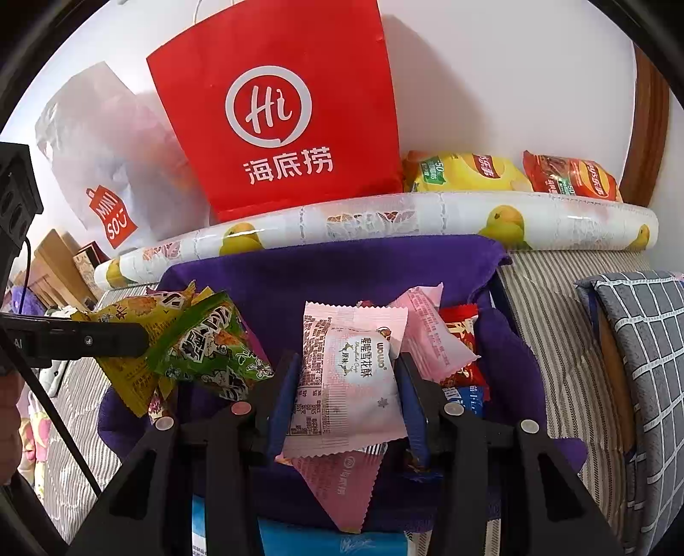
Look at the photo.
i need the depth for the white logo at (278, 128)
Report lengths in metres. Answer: 0.202
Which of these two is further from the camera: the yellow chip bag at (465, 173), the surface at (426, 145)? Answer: surface at (426, 145)
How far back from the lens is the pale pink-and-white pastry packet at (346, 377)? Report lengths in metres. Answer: 0.102
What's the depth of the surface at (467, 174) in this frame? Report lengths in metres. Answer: 0.254
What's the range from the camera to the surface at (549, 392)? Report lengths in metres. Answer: 0.142
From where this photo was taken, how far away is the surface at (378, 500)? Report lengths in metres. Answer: 0.114
